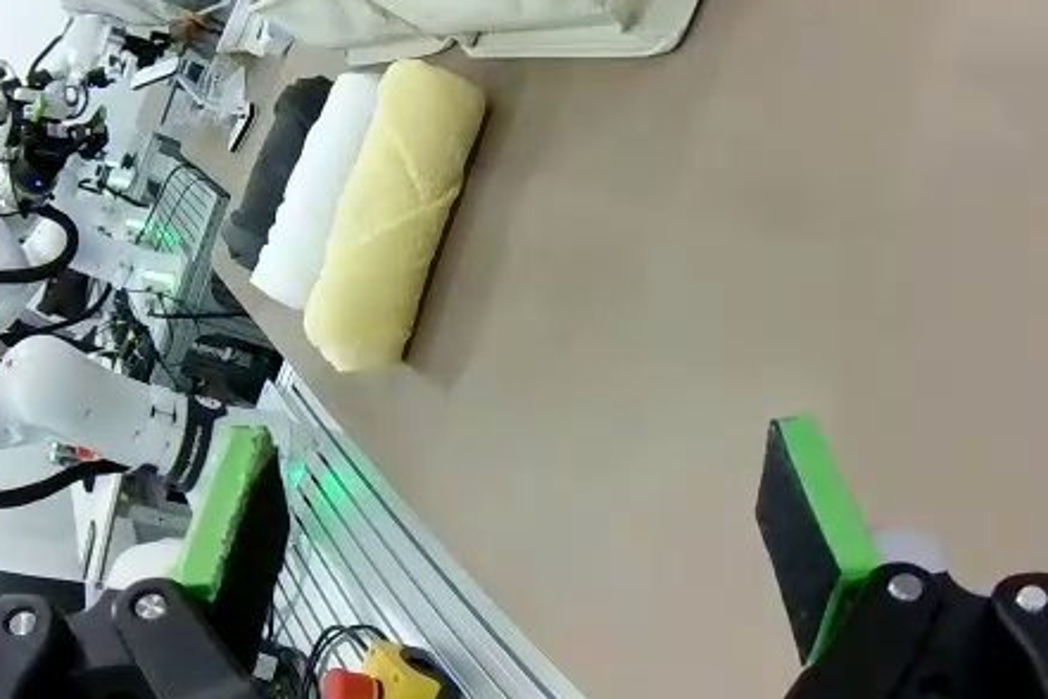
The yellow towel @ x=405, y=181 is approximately 7.5 centimetres in width.
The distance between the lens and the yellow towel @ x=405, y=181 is 59.2 centimetres.
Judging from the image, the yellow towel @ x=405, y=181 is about 22.3 centimetres long.
